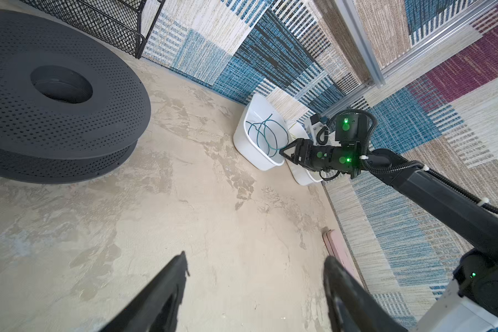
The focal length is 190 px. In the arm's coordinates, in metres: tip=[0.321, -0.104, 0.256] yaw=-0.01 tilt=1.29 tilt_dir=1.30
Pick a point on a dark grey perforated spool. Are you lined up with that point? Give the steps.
Dark grey perforated spool: at (76, 107)
Going straight down, the gripper lands at: (121, 311)
Error right in the image ≈ -0.145 m
Error up in the image ≈ 0.181 m
Image right, in the arm's axes = (cos(yaw), sin(yaw)) = (cos(-0.01), sin(-0.01)) = (1.000, -0.010)
Image up, in the arm's axes = (-sin(yaw), cos(yaw)) = (0.010, 1.000)
Move = error right × image right + error up × image up = -0.145 × (1.000, -0.010) + 0.181 × (0.010, 1.000) = (-0.143, 0.182) m
Goal = tip + move = (0.321, -0.104) + (-0.143, 0.182) = (0.178, 0.078) m
Length of the move = √((-0.143)² + 0.182²) = 0.231 m
Lined up (within 0.02 m)? 0.231 ≥ 0.02, so no
